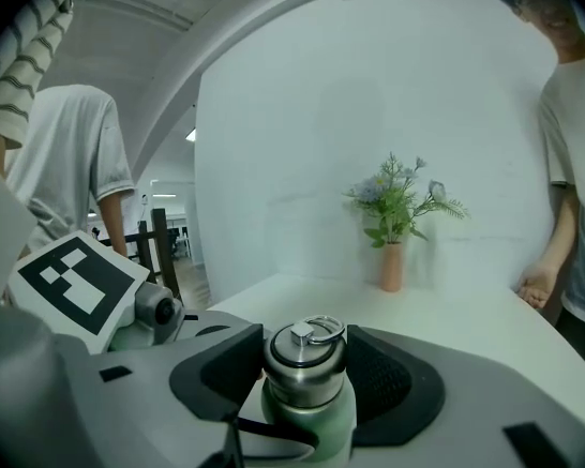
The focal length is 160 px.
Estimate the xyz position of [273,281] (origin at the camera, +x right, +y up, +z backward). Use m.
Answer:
(-0.066, -0.162, -0.540)

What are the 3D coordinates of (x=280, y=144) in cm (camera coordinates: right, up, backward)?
(-4.6, 32.3, -54.6)

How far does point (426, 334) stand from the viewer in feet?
0.66

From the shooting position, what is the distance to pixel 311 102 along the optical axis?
465 mm

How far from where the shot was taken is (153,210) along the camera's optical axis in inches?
62.08

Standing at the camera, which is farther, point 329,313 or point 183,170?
point 183,170

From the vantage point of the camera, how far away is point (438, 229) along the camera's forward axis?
1.079 ft

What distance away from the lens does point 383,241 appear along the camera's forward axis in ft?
1.16

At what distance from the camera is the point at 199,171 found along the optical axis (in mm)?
852

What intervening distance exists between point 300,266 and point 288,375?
48.9cm

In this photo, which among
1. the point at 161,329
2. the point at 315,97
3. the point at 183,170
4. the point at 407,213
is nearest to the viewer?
the point at 161,329

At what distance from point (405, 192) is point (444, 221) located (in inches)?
7.03

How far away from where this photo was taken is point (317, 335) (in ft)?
0.30

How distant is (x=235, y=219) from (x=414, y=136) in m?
0.72

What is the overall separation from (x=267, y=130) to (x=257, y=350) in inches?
26.72

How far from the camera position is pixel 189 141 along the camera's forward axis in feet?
10.01

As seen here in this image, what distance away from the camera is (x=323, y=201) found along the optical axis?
19.31 inches

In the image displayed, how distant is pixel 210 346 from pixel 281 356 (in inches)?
1.72

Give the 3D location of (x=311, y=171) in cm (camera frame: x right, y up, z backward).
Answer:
(5.8, 19.8, -49.8)

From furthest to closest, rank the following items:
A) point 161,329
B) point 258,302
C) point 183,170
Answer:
point 183,170 > point 258,302 > point 161,329

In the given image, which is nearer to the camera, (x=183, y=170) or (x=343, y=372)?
(x=343, y=372)

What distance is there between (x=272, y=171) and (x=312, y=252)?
32.3cm

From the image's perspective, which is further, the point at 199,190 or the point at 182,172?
the point at 182,172
